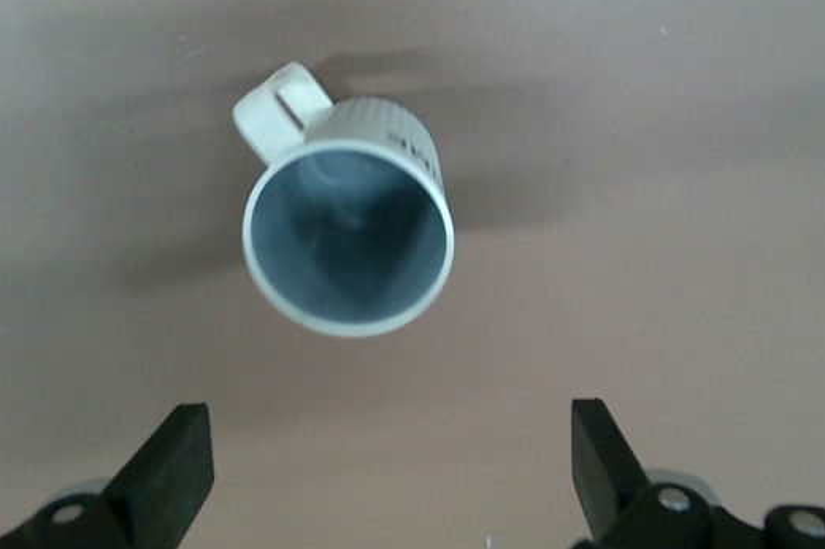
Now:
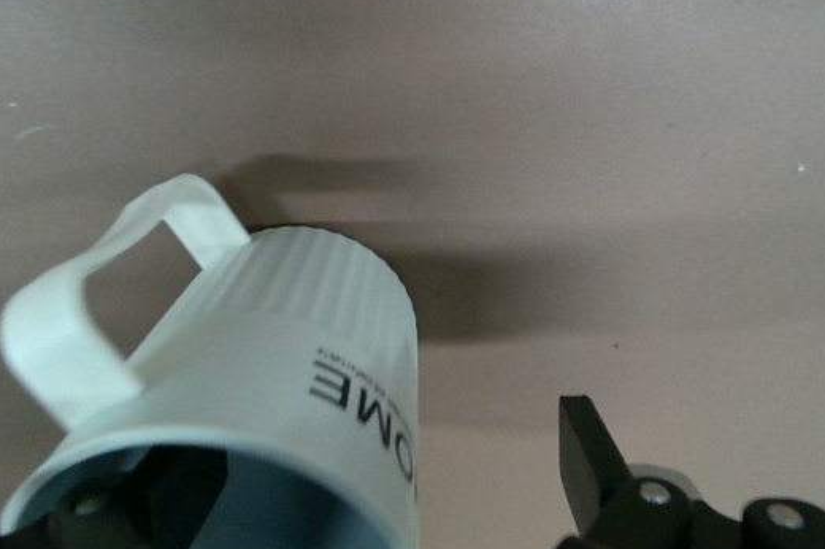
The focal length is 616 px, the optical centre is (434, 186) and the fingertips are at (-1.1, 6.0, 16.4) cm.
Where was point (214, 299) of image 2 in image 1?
[325, 120]
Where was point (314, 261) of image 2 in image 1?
[373, 108]
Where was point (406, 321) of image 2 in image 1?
[432, 144]
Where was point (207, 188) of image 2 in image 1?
[305, 72]
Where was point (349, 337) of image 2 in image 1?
[401, 130]
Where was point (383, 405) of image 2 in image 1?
[425, 156]
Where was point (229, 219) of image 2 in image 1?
[320, 92]
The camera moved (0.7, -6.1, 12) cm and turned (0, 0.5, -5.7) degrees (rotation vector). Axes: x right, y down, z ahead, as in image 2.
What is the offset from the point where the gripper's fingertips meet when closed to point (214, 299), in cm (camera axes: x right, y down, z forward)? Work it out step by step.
In image 1: (325, 120)
Lens distortion: small
With the camera's turn undone = (325, 120) rotated by (0, -0.5, 5.7) degrees = (327, 109)
Shift in y = 109 − 299 = -190 px
Pixels from centre = 109 − 186 = -77 px
Depth = (focal length × move down − pixels from centre × move ahead) / shift = (616 × (-6.1) − (-77) × 12) / (-190) = (-3757.6 − (-924)) / (-190) = -2833.6 / (-190) = 14.9 cm
Right of the camera = (x − centre x) × depth / focal length = (214 − 434) × 14.9 / 616 = -5.3 cm
Down from the camera = (y − centre y) × depth / focal length = (299 − 186) × 14.9 / 616 = 2.7 cm
Offset = (right, down, depth) − fingertips = (-5.3, 2.7, 14.9) − (-1.1, 6.0, 16.4) = (-4.2, -3.3, -1.5) cm
Would closing now pinch that exact spot? no
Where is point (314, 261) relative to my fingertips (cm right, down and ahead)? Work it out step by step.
In image 1: (373, 108)
Lens distortion: small
With the camera's turn undone = (373, 108) rotated by (0, -0.5, 5.7) degrees = (376, 102)
Shift in y = 102 − 261 = -159 px
Pixels from centre = 102 − 186 = -84 px
Depth = (focal length × move down − pixels from centre × move ahead) / shift = (616 × (-6.1) − (-84) × 12) / (-159) = (-3757.6 − (-1008)) / (-159) = -2749.6 / (-159) = 17.3 cm
Right of the camera = (x − centre x) × depth / focal length = (314 − 434) × 17.3 / 616 = -3.4 cm
Down from the camera = (y − centre y) × depth / focal length = (261 − 186) × 17.3 / 616 = 2.1 cm
Offset = (right, down, depth) − fingertips = (-3.4, 2.1, 17.3) − (-1.1, 6.0, 16.4) = (-2.3, -3.9, 0.9) cm
Would closing now pinch that exact spot? no
